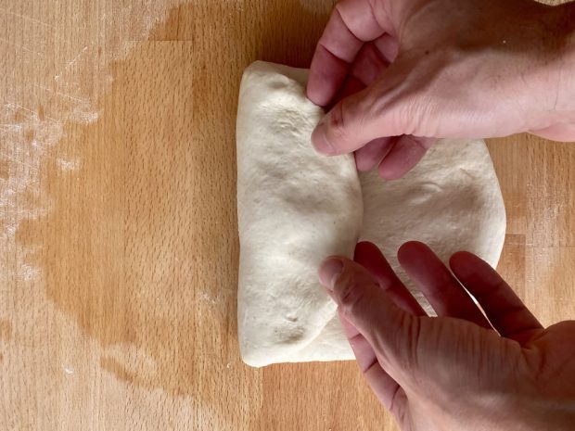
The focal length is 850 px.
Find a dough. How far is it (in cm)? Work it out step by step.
Pixel: (334, 215)
Endpoints: (242, 248), (490, 165)
Span in pixels = sqrt((490 - 242)^2 + (248 - 165)^2) = 262 px
Real span: about 17.5 cm
Depth = focal length * real span / span in pixels = 850 * 17.5 / 262 = 56.8 cm
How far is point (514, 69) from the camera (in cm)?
50.0
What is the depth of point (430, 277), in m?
0.56
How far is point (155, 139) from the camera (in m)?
0.61
